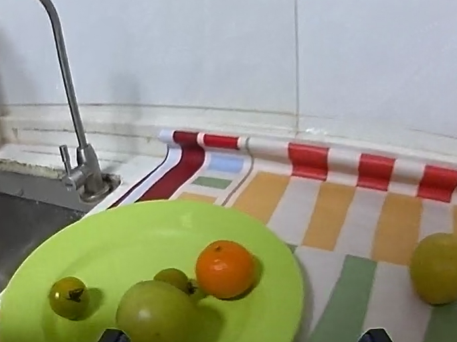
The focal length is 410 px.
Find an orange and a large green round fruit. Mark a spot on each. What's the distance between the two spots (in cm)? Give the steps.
Orange: at (225, 272), depth: about 26.9 cm
Large green round fruit: at (443, 263), depth: about 25.2 cm
Offset in the image plane: about 14.6 cm
Depth offset = 26.9 - 25.2 = 1.7 cm
Total distance = sqrt(offset in the image plane^2 + depth offset^2) = sqrt(14.6^2 + 1.7^2) = 14.7 cm
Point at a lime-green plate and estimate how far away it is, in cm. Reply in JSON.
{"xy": [114, 248], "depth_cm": 33.0}
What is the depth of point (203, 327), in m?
0.264
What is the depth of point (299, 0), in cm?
34.3
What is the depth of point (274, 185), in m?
0.418
